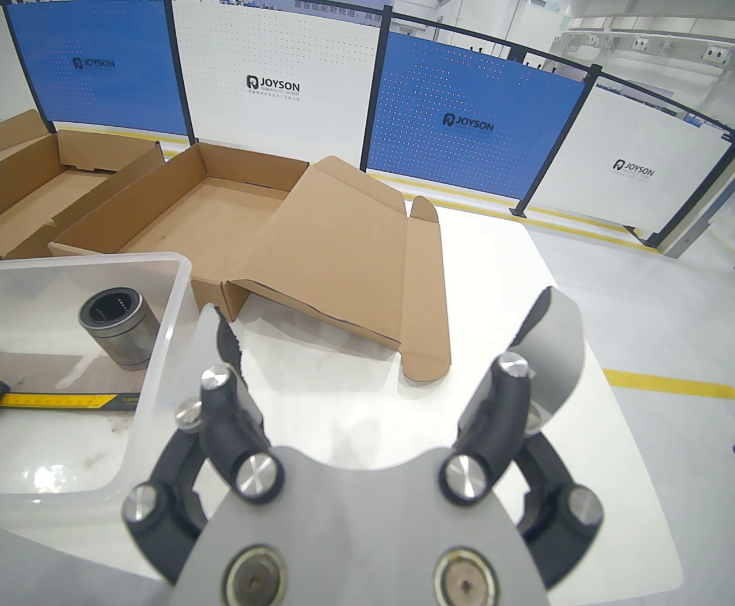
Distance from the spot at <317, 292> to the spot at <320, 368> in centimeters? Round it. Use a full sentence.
Measured point to point, the spot at <320, 368> and the spot at <317, 292> are 8 centimetres apart.
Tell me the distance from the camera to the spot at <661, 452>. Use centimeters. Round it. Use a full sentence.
In this image, the depth of the spot at <661, 452> is roughly 105 centimetres.
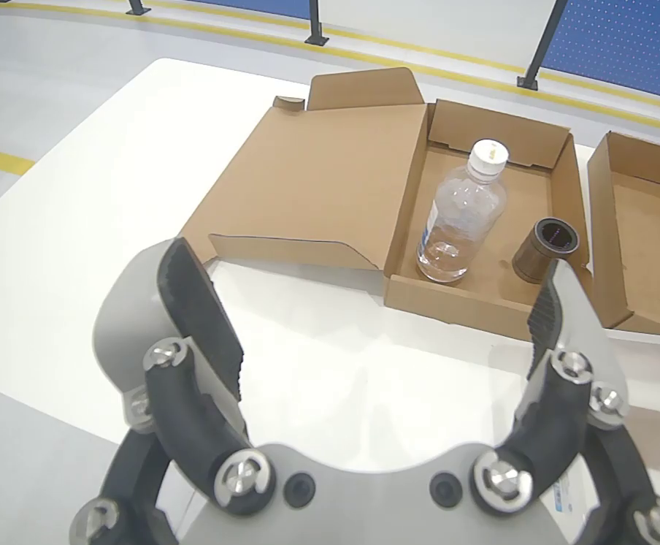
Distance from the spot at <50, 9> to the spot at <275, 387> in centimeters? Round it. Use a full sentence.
Measured point to point, the spot at <275, 387> and the spot at <50, 9> are 387 centimetres apart.
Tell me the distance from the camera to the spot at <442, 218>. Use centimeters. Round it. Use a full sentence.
In this image, the depth of the spot at <442, 218> is roughly 32 centimetres.
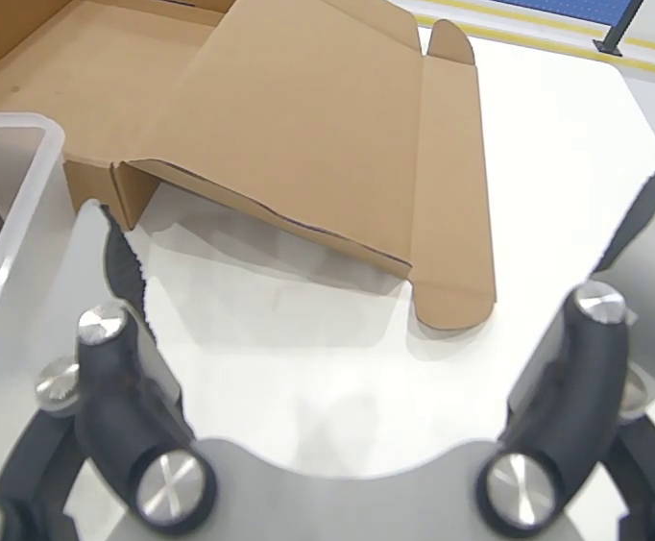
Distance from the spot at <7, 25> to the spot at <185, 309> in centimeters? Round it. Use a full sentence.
Measured point to point, the spot at <185, 309> and the spot at <7, 25> are 35 centimetres apart.
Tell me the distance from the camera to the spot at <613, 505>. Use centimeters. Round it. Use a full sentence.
In this image, the depth of the spot at <613, 505> is roughly 27 centimetres.
